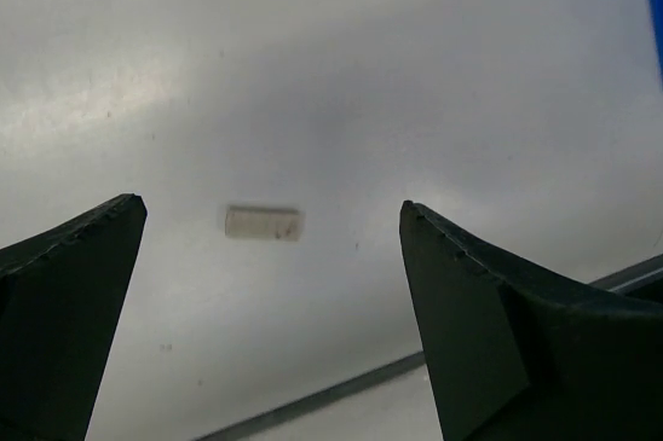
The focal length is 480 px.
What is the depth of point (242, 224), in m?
0.344
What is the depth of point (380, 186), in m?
0.370
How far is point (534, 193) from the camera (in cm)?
39.7
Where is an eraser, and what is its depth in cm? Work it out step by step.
Position in the image: (263, 222)
Endpoints: (225, 221), (303, 225)
Size in the image = √((303 − 225)² + (225 − 221)²) = 78 px
True size ≈ 5.7 cm
Depth = focal length × true size / size in the image = 480 × 5.7 / 78 = 35.1 cm
